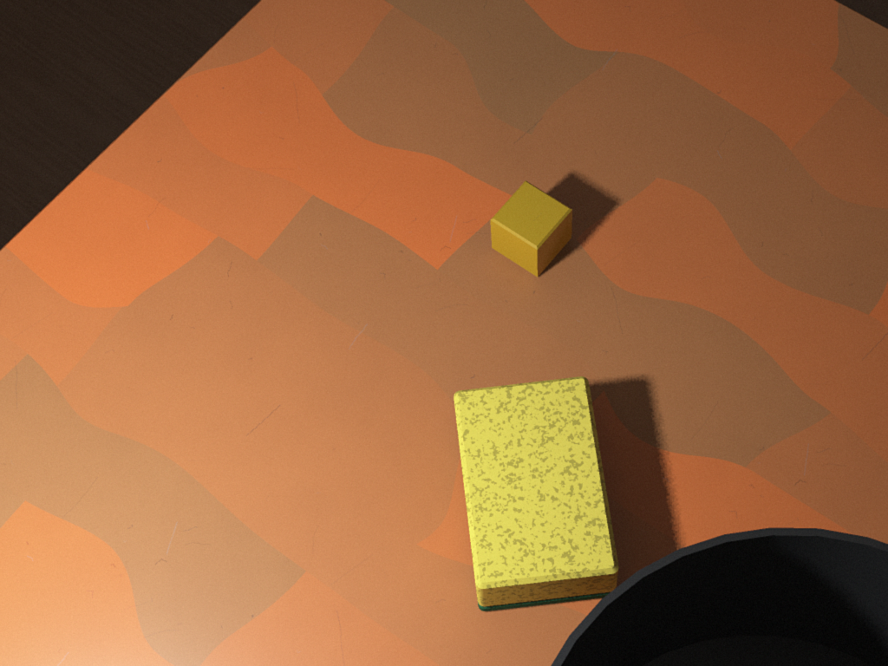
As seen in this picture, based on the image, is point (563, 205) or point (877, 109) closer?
point (563, 205)

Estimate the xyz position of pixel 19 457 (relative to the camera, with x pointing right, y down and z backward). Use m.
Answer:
(-0.196, 0.058, -0.743)

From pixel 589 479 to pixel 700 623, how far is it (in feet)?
0.25

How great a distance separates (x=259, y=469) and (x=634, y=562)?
0.17m

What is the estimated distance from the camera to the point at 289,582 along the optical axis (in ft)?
2.32

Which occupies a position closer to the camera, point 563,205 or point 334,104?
point 563,205

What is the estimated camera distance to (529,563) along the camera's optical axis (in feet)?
2.20

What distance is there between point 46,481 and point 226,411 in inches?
3.46

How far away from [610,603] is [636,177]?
28.2 centimetres

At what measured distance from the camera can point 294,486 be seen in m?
0.73

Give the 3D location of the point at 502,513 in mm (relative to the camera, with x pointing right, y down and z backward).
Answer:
(25, 77, -681)

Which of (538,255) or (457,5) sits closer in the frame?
(538,255)

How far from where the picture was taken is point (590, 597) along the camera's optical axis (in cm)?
69.3

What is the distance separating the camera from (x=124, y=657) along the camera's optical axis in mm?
695

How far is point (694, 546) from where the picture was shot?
1.916 ft

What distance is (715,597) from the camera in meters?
0.64

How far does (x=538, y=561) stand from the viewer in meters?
0.67
